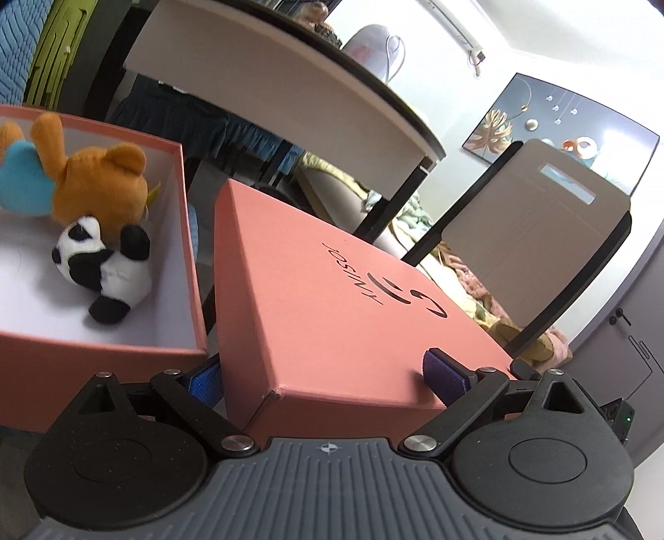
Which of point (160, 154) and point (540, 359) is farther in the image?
point (540, 359)

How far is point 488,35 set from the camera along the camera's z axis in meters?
1.85

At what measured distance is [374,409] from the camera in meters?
0.10

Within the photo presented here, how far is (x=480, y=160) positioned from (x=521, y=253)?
82.67 inches

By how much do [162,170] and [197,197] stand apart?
3.803ft

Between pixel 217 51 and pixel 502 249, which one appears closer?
pixel 217 51

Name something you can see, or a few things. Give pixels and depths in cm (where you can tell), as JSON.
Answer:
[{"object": "orange bear", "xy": [100, 183], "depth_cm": 21.6}, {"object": "blue plush", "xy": [21, 183]}, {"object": "small panda", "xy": [104, 262], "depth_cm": 22.4}, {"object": "open pink box", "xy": [183, 233], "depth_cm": 21.3}]

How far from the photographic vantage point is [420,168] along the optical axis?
709mm

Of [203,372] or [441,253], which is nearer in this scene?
[203,372]

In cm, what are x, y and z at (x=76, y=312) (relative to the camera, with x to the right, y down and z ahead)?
(-22.7, 3.0, 21.0)

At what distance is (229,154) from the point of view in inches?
71.54

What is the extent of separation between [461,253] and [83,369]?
64.0 centimetres

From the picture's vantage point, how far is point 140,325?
24.4cm

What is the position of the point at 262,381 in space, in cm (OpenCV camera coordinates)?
(-2.0, 3.1, 9.0)

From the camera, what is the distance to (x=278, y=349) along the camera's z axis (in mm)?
100

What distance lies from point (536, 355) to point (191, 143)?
4.546 ft

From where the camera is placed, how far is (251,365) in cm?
10.0

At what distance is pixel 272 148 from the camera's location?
179.2cm
